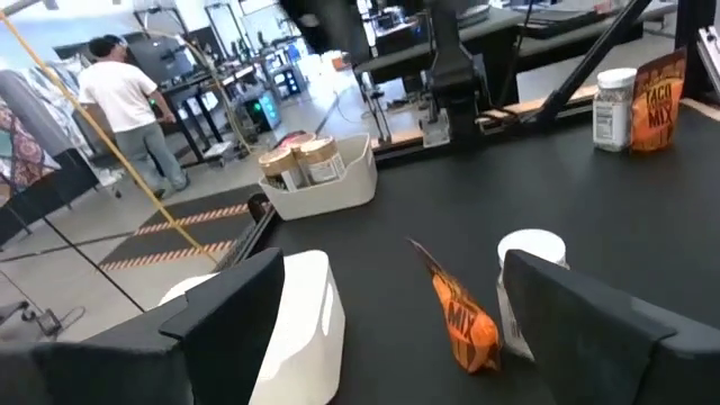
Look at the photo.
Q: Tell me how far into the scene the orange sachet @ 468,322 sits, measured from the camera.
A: Approximately 288 millimeters
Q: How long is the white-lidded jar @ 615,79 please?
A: Approximately 110 millimeters
